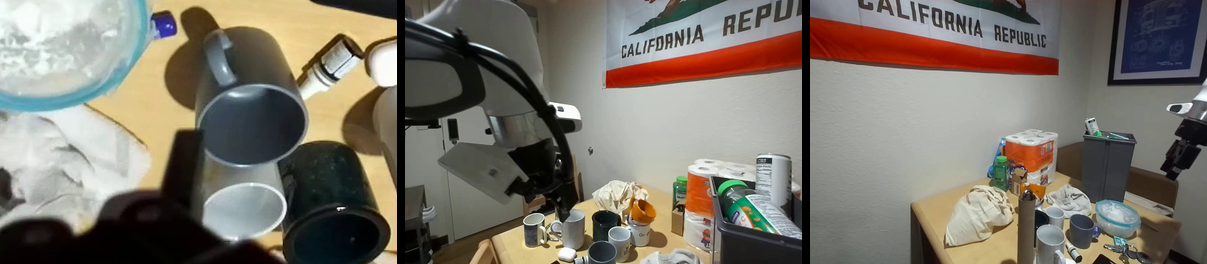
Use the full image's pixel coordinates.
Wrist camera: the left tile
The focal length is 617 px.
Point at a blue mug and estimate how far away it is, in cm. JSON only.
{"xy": [336, 207], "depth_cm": 56.2}
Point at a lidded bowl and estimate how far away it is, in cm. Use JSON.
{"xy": [16, 5], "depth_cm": 39.6}
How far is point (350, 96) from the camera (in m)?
0.592
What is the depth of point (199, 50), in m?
0.536
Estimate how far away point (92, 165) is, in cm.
58.5
